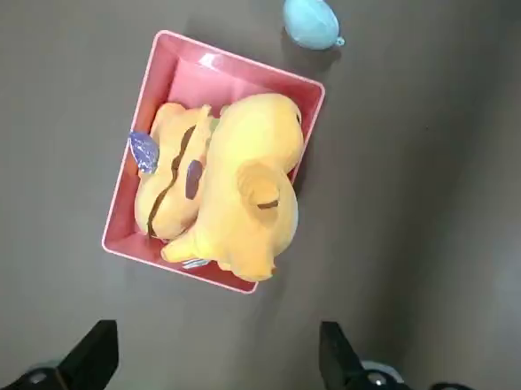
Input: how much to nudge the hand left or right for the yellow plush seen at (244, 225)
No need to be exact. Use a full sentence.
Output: The off-center distance of the yellow plush seen at (244, 225) from the gripper centerline is 1 cm right.
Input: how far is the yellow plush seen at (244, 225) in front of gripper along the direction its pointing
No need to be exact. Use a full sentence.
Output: The forward offset of the yellow plush seen at (244, 225) from the gripper's fingertips along the gripper's pointing direction is 24 cm.
